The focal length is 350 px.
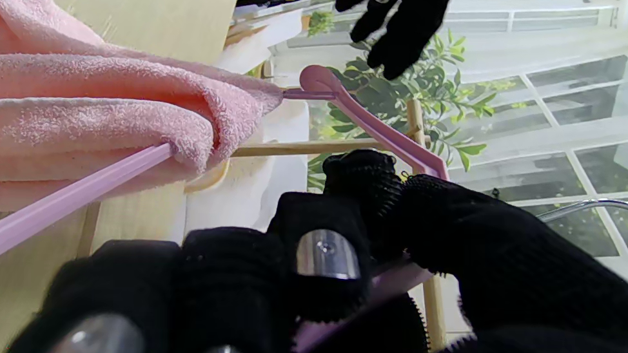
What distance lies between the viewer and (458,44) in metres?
0.714

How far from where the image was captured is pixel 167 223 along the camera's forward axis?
0.531 meters

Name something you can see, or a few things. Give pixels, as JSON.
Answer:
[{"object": "towel", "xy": [68, 105]}]

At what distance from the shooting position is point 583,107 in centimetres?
57.7

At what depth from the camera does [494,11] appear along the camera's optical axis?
2.412 feet

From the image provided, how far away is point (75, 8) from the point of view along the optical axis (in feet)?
1.221

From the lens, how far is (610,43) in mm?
649

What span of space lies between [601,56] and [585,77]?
0.070 metres

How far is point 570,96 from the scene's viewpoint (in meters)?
0.595

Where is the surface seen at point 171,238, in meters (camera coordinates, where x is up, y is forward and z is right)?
(-0.097, 0.548, -0.223)

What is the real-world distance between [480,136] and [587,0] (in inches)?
16.30

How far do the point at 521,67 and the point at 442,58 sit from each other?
0.141 meters

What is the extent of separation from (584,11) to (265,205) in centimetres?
73.9

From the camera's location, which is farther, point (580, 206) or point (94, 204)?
point (580, 206)

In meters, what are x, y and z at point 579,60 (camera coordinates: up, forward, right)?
(0.209, 0.636, 0.479)

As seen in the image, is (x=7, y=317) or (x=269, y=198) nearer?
(x=7, y=317)

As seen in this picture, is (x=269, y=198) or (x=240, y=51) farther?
(x=240, y=51)

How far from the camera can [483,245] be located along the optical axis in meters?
0.071
